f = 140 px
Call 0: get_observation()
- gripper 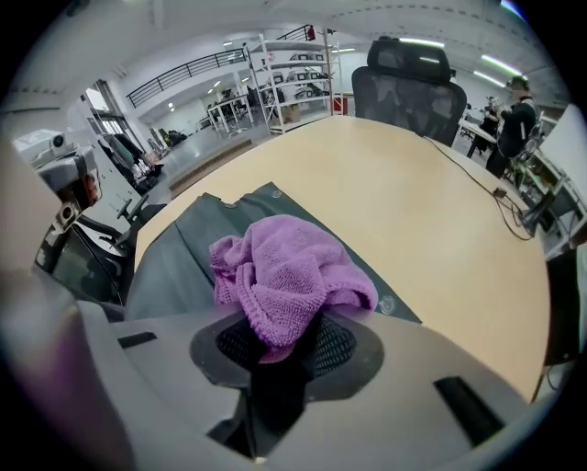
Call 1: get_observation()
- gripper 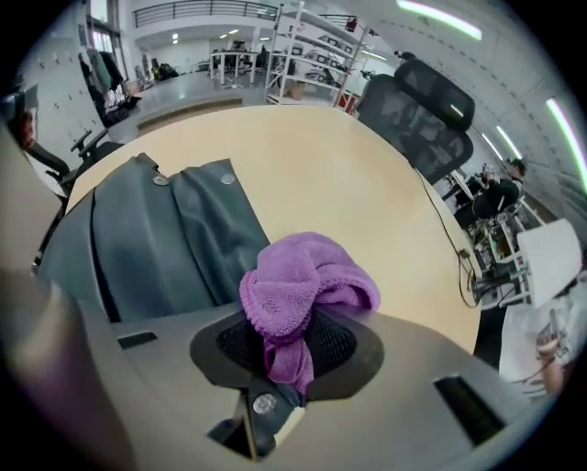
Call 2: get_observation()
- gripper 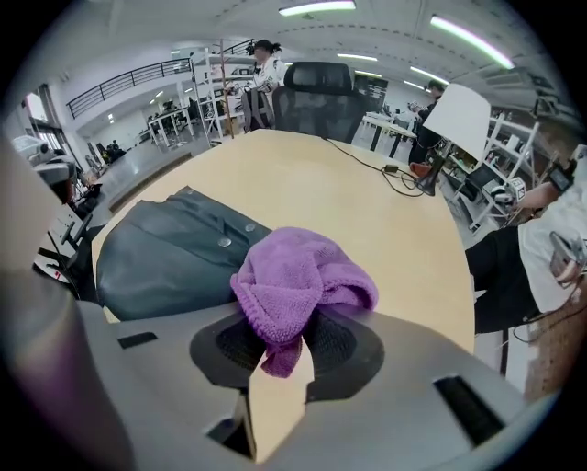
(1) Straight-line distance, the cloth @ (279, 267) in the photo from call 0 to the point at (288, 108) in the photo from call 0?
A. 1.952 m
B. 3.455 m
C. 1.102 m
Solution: B. 3.455 m
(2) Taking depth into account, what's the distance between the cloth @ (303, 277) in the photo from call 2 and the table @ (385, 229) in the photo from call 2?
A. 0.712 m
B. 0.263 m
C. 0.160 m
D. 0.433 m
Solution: B. 0.263 m
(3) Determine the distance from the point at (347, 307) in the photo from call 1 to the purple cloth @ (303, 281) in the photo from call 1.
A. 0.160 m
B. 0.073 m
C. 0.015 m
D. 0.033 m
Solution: D. 0.033 m
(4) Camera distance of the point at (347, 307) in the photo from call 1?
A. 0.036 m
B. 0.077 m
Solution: B. 0.077 m
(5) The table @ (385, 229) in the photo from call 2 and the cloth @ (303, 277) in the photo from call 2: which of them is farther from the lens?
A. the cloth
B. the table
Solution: B. the table
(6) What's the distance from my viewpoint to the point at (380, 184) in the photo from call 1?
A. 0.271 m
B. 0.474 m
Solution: A. 0.271 m
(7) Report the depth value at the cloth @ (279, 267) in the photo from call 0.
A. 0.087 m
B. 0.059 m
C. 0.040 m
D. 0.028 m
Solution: A. 0.087 m
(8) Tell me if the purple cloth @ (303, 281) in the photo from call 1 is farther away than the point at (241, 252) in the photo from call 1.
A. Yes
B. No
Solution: B. No
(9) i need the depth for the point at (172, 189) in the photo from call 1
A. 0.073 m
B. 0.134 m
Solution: B. 0.134 m
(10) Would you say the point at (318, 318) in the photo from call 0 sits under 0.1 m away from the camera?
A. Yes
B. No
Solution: A. Yes
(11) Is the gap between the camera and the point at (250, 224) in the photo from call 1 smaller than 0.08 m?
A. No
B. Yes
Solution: A. No
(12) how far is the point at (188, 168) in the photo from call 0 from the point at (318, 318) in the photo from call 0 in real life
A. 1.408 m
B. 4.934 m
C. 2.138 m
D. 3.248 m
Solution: D. 3.248 m
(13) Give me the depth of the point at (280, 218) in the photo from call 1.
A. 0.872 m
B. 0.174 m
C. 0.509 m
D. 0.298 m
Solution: B. 0.174 m
